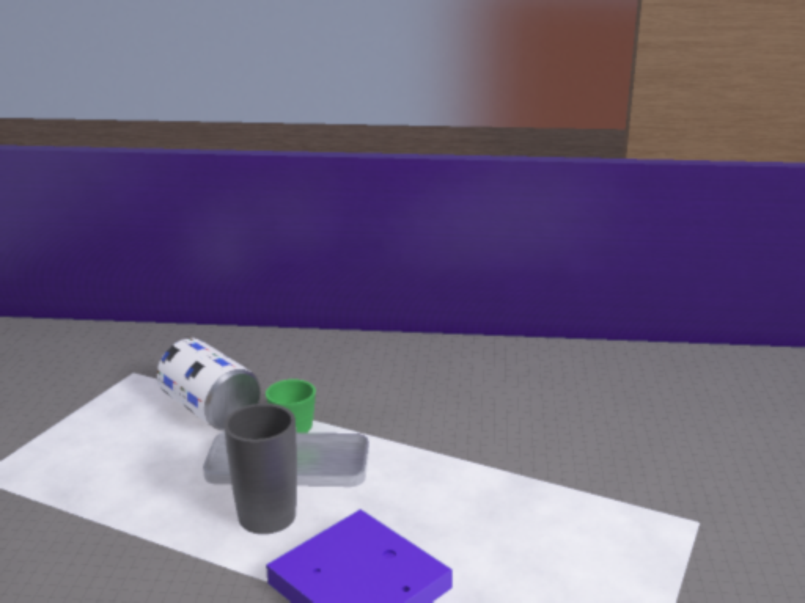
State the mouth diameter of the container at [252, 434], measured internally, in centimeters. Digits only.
5.8
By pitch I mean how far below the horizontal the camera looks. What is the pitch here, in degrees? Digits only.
25
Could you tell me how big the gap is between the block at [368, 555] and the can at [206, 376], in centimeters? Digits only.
22.4
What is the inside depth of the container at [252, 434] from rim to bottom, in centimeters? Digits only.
10.5
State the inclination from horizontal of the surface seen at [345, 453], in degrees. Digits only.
0
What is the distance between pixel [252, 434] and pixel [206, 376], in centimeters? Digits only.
14.9
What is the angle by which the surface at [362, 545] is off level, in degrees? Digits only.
0
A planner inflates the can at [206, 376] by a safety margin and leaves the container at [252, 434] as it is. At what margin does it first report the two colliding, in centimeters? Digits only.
12.2
